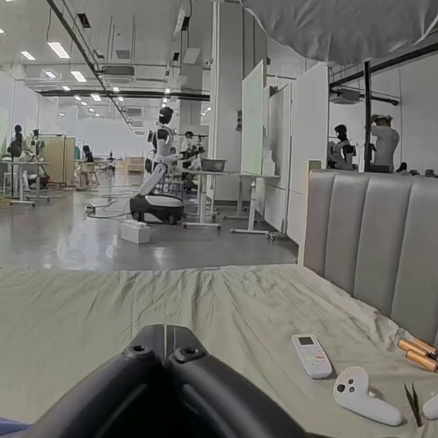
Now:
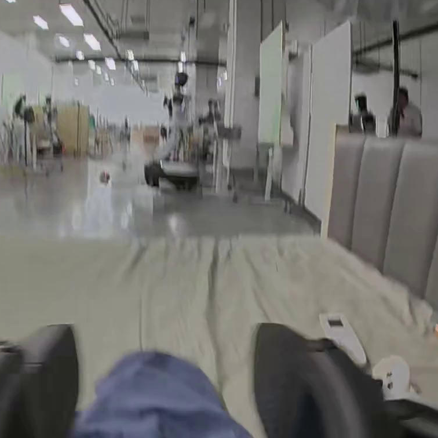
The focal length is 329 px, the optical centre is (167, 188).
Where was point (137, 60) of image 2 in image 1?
[122, 94]
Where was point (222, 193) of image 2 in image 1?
[206, 224]
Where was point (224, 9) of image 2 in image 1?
[207, 45]
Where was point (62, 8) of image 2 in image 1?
[49, 42]
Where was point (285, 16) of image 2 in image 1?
[266, 52]
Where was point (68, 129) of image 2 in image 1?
[53, 161]
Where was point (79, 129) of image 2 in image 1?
[64, 161]
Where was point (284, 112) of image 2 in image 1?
[265, 145]
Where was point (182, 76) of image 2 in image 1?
[166, 110]
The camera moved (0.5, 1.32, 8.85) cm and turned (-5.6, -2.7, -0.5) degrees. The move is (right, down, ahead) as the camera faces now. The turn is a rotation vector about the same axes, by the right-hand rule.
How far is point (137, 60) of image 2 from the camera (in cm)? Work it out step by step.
Match in image 1: (122, 94)
Lens distortion: too large to triangulate
Depth by eye ≈ 675.7 cm
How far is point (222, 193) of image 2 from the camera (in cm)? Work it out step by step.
Match in image 1: (206, 224)
Lens distortion: small
With the camera's turn undone = (206, 224) rotated by (5.6, 2.7, 0.5) degrees = (221, 192)
Shift in x = 221 - 222 = -1 px, too small to triangulate
Depth by eye ≈ 415.2 cm
